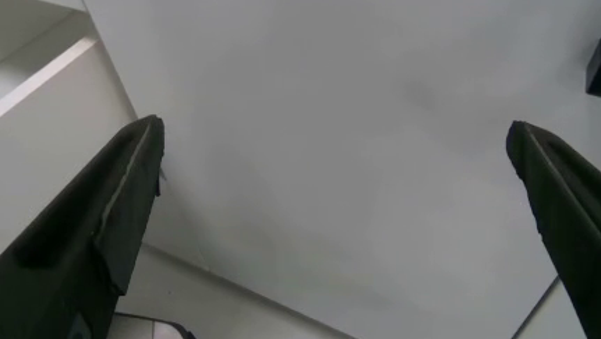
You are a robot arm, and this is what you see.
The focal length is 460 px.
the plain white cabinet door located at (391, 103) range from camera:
287 millimetres.
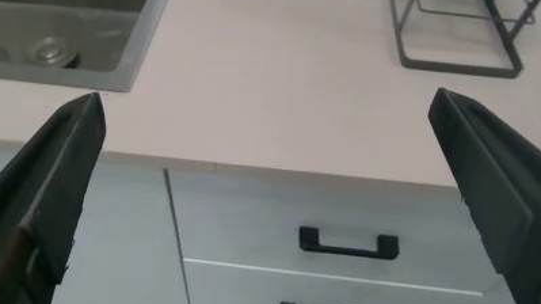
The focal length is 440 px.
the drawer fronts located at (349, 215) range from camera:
409 millimetres.
